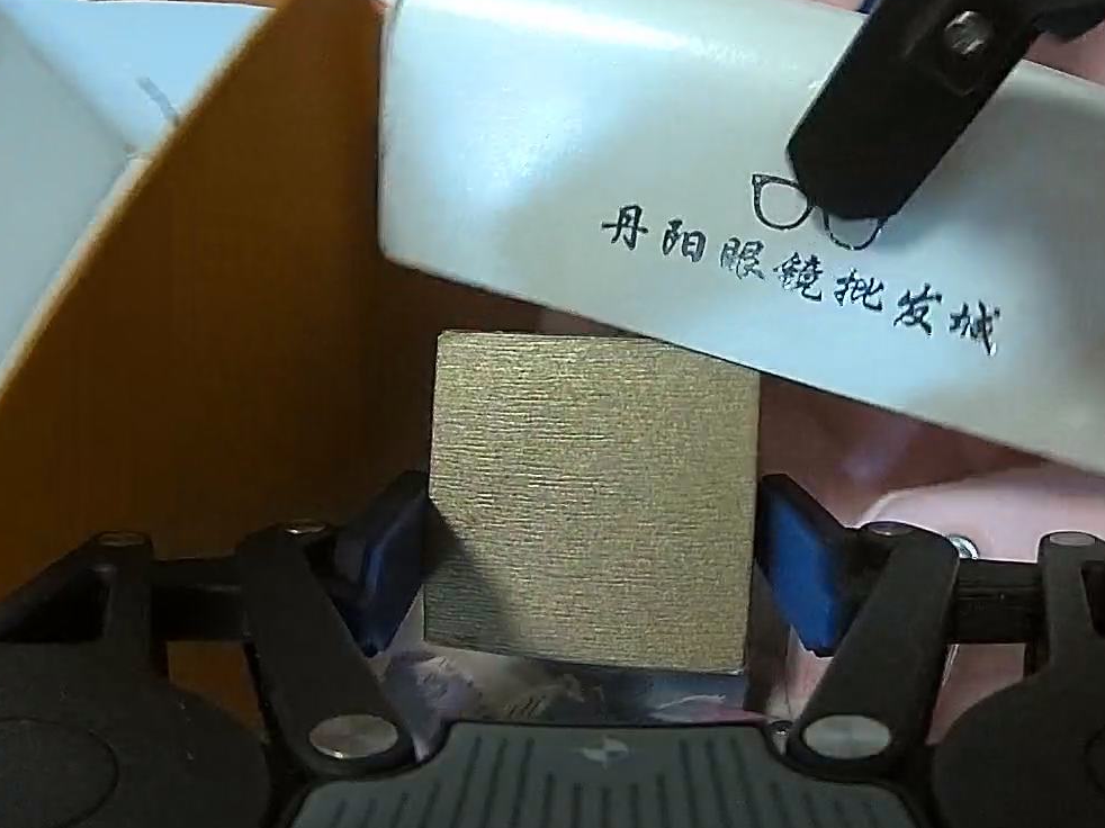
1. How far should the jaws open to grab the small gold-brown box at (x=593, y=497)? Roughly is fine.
About 6 cm
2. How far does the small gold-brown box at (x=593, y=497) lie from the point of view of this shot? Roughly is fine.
About 14 cm
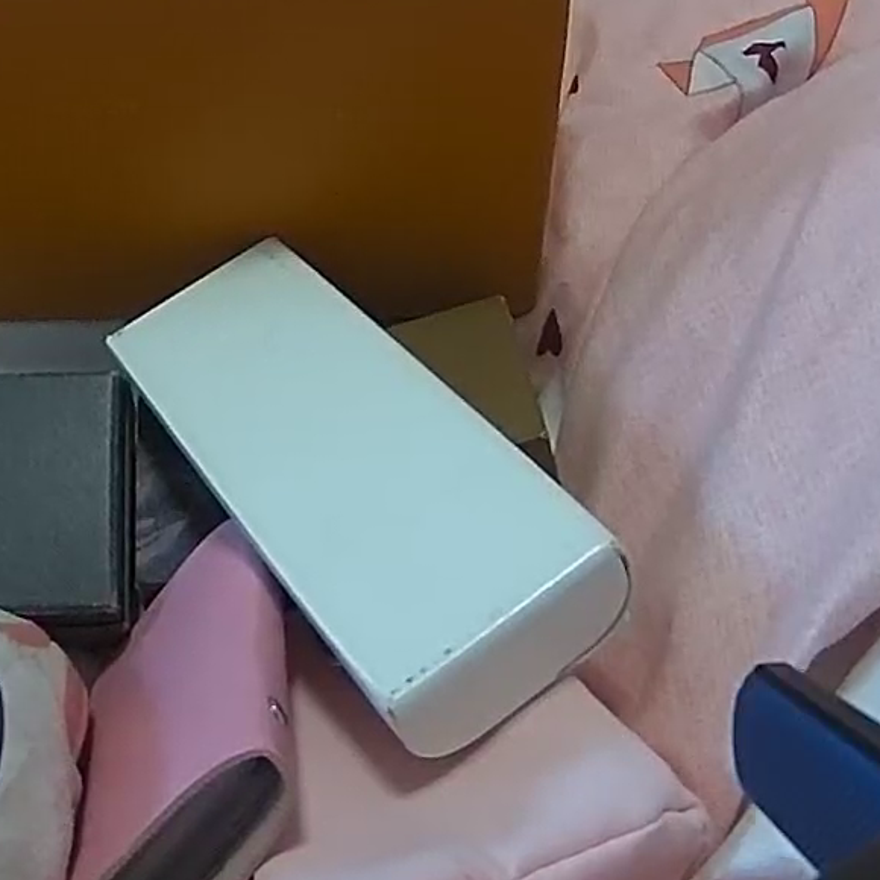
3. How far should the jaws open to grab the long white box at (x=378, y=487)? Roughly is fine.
About 6 cm
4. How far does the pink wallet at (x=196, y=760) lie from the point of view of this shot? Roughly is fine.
About 23 cm
